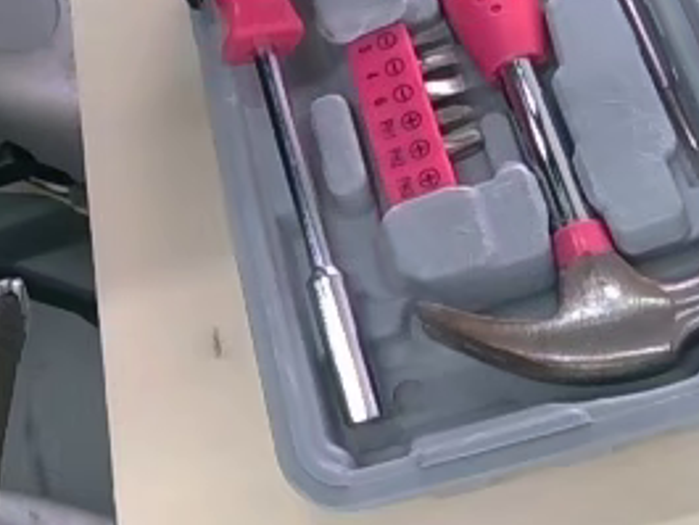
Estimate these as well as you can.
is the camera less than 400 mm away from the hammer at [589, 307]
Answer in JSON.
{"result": true}
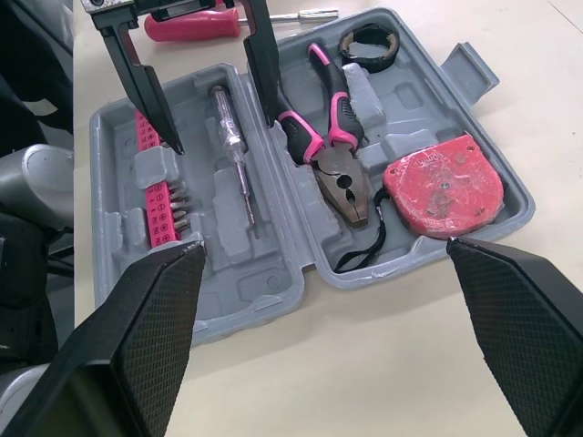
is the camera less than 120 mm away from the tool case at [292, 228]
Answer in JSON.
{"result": false}
